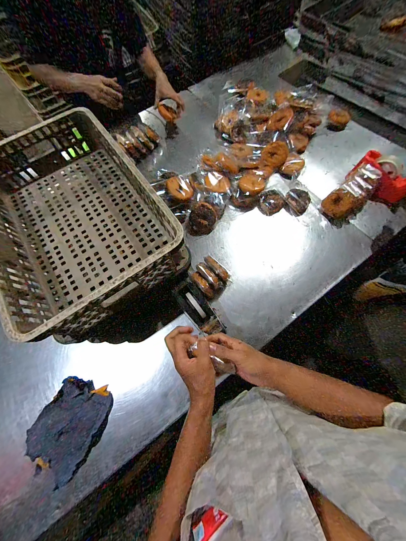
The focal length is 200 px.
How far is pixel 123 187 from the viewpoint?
0.675 metres

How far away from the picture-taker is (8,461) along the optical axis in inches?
21.45

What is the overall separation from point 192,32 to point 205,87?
13.05 inches

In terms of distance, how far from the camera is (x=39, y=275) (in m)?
0.572

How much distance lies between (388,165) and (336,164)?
17.2 centimetres

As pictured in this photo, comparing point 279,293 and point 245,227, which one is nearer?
point 279,293

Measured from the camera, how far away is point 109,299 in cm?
47.4

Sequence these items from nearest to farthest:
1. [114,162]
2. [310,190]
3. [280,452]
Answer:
1. [280,452]
2. [114,162]
3. [310,190]

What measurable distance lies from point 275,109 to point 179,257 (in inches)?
32.03

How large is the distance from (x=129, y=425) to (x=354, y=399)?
0.553 m

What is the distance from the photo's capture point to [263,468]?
24.7cm

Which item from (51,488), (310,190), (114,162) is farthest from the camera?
(310,190)

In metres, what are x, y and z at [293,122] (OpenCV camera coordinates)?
(0.371, -0.605, 0.820)

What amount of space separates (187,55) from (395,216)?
1373 mm

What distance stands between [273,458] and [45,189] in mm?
944

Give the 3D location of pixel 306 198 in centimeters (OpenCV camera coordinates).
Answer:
(39.0, -27.1, 75.2)

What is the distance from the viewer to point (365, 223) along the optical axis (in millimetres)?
737

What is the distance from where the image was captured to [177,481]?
1.037ft

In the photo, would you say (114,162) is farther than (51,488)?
Yes

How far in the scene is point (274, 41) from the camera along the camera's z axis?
106.1 cm

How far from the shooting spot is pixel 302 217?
2.448 feet

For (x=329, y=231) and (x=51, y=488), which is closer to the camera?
(x=51, y=488)

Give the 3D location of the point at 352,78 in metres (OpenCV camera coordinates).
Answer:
(0.707, -0.907, 0.944)
